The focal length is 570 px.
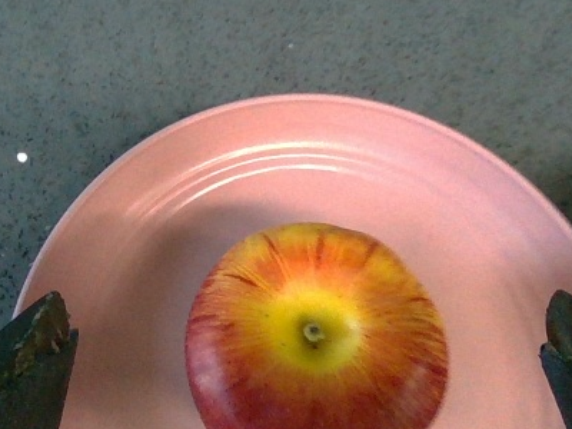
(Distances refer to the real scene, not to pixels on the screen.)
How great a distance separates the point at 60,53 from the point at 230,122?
0.363 ft

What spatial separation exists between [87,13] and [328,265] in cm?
21.2

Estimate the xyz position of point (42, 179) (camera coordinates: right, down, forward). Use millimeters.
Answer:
(-103, -15, 234)

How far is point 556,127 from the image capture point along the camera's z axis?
0.27m

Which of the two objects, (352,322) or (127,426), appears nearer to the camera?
(352,322)

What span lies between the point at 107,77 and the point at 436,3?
6.95 inches

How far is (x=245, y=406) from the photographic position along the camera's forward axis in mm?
135

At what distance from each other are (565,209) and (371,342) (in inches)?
5.73

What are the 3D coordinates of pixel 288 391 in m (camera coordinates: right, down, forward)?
(0.000, 0.041, 0.135)

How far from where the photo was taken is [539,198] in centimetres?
21.3

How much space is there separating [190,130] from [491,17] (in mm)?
182

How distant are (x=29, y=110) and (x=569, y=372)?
236mm

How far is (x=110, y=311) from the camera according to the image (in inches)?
7.88

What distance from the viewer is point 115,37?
276 mm

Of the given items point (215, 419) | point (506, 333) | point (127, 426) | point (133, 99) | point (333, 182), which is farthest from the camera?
point (133, 99)

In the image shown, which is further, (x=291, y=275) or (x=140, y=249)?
(x=140, y=249)

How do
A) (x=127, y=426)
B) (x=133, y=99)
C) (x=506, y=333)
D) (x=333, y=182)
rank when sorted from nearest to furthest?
(x=127, y=426)
(x=506, y=333)
(x=333, y=182)
(x=133, y=99)

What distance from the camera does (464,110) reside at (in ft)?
0.88

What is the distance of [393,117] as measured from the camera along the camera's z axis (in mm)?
227

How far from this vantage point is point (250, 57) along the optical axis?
27.4 centimetres

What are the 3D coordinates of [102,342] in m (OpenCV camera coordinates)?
(-0.063, 0.044, 0.195)

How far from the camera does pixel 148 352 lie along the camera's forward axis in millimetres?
198
